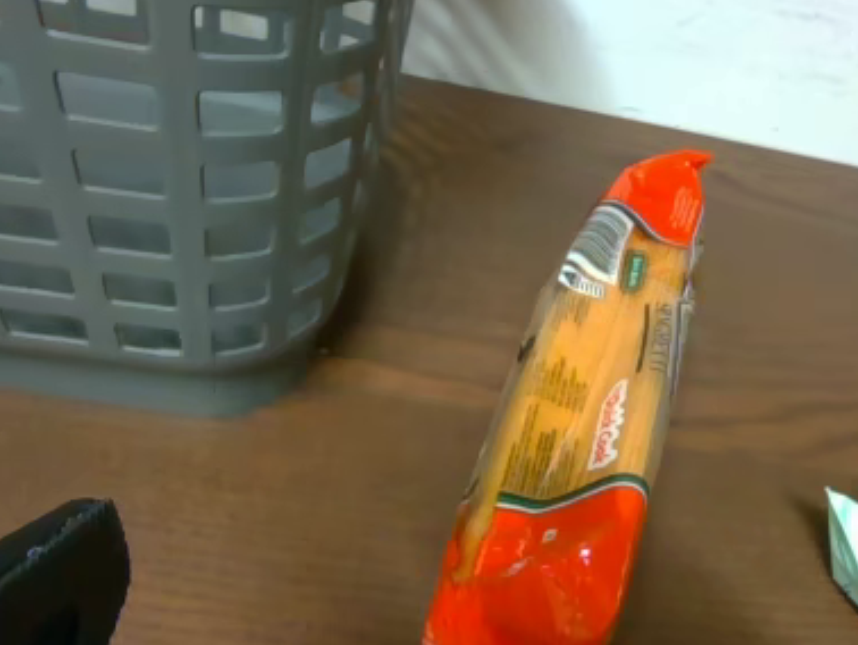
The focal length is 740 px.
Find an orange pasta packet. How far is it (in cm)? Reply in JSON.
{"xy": [552, 512], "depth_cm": 22.6}
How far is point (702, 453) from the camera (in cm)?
32.8
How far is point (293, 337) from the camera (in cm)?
27.3
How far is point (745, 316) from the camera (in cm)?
41.8
